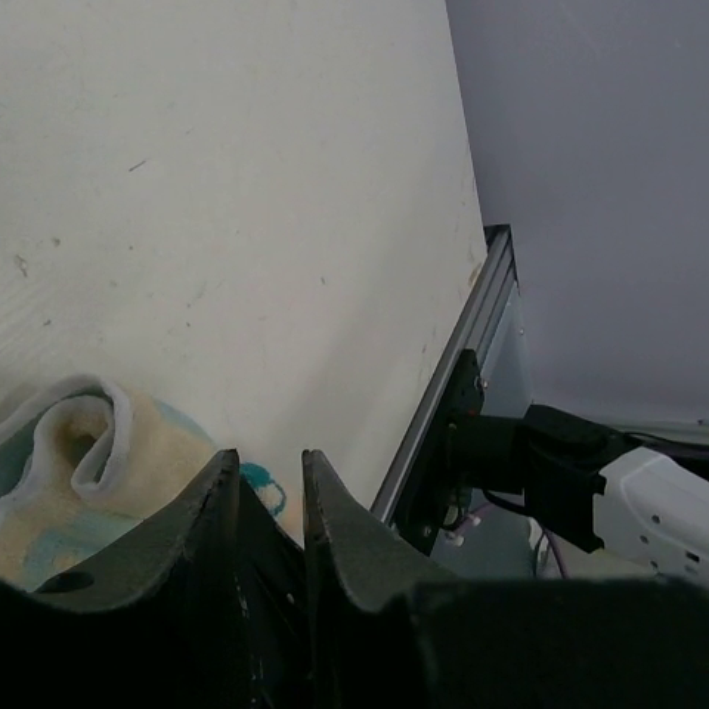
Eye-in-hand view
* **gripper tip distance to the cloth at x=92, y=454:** 5 centimeters
